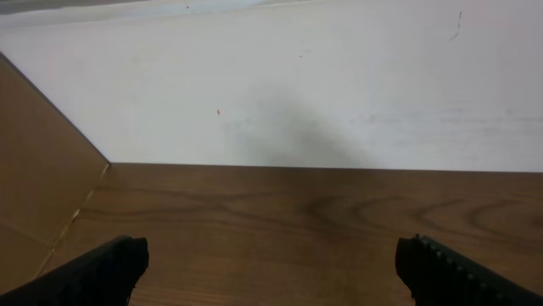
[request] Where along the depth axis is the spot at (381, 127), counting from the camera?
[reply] 49.8 centimeters
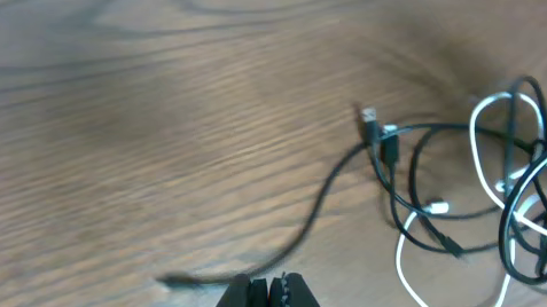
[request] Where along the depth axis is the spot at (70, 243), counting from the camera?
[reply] 27.2 centimeters
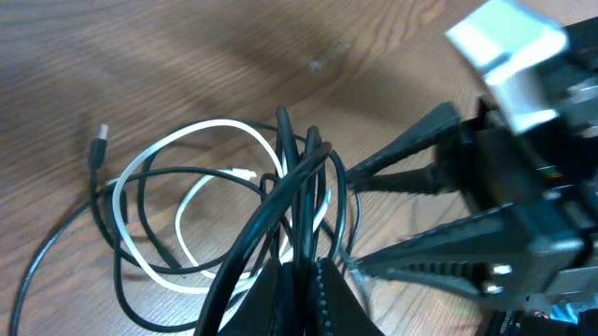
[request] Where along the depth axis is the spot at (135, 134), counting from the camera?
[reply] 27.7 centimeters
